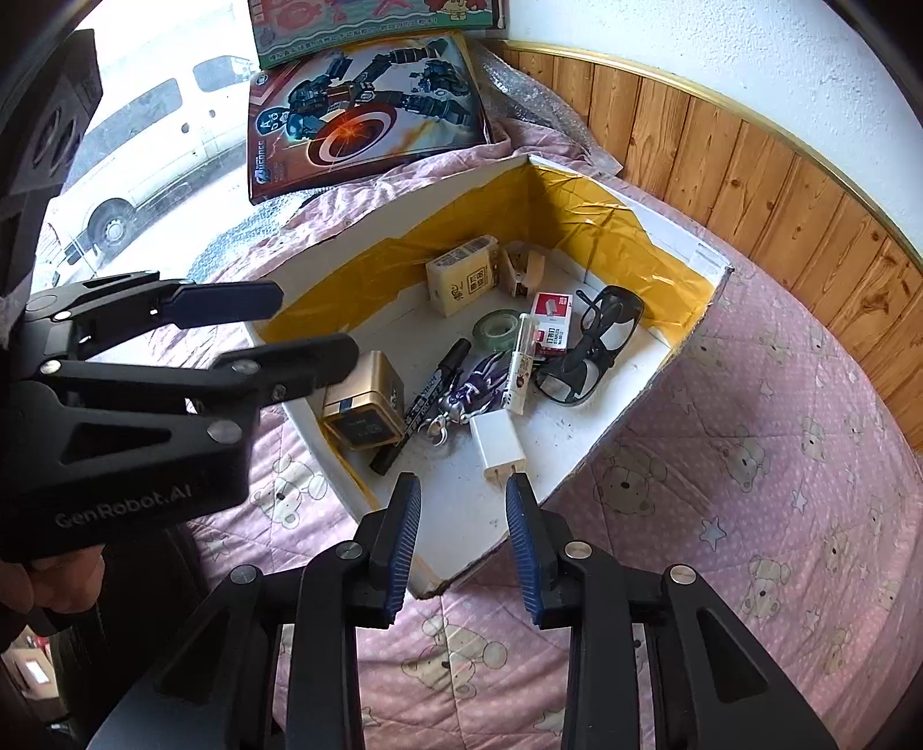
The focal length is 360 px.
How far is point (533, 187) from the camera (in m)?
0.318
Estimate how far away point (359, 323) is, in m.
0.307
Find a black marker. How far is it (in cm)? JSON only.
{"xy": [450, 366], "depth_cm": 28.9}
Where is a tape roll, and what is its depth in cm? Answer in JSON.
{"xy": [495, 332], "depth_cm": 30.8}
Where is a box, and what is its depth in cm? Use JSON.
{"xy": [460, 274], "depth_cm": 30.6}
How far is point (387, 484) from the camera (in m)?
0.251
